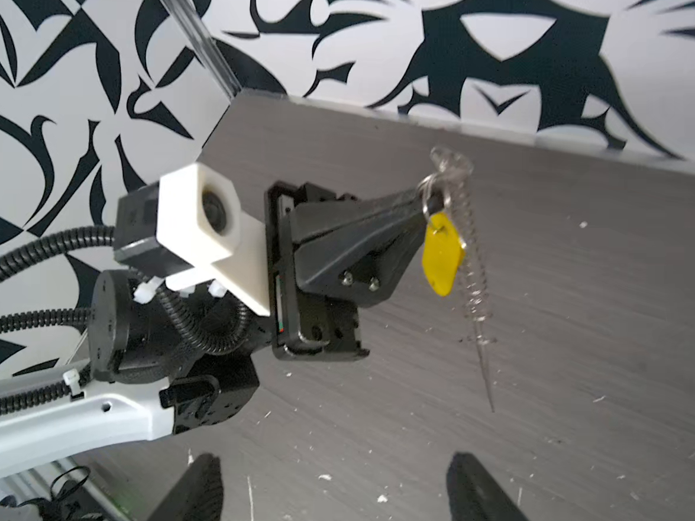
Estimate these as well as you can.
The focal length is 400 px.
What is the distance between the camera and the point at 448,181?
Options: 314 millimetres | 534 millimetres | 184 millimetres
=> 184 millimetres
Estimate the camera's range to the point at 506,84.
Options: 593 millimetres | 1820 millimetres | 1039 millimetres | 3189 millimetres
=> 593 millimetres
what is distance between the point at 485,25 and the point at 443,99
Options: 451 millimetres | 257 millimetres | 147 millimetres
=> 147 millimetres
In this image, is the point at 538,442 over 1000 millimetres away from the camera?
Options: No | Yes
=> No
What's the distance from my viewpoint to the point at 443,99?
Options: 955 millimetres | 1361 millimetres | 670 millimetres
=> 670 millimetres
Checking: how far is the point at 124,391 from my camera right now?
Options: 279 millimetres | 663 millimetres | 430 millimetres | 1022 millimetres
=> 279 millimetres
